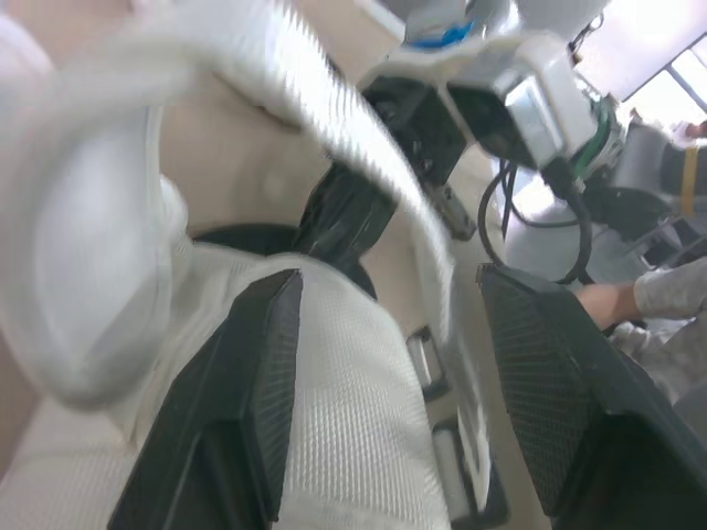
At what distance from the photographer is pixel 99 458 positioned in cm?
8.8

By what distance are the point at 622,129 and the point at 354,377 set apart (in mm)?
296

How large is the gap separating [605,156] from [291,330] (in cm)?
30.0

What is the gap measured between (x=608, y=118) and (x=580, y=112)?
16.8 centimetres

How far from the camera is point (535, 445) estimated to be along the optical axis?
72mm

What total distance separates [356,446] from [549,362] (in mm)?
46

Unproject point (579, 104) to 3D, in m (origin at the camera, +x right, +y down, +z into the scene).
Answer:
(0.081, -0.057, 0.158)

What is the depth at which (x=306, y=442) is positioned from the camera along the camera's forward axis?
0.087 meters

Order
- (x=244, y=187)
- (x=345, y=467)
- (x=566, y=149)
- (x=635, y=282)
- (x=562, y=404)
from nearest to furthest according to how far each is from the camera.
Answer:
(x=562, y=404), (x=345, y=467), (x=566, y=149), (x=244, y=187), (x=635, y=282)

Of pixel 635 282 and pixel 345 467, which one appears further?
pixel 635 282

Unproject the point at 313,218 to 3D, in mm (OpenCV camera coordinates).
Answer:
(-19, -19, 193)

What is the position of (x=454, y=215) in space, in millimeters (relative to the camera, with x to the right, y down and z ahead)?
(50, -24, 227)

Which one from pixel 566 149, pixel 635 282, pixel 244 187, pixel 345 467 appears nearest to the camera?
pixel 345 467

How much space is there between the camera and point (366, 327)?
137mm

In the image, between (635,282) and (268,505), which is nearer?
(268,505)

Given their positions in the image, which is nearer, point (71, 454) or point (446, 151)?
point (71, 454)

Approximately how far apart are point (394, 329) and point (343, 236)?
0.184 feet

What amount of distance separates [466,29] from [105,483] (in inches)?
9.55

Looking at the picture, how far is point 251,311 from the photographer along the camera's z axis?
77 mm

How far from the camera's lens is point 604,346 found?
2.55 inches

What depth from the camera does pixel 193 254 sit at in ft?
0.472

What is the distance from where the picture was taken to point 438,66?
0.622 ft

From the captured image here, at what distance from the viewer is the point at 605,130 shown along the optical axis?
0.977 ft
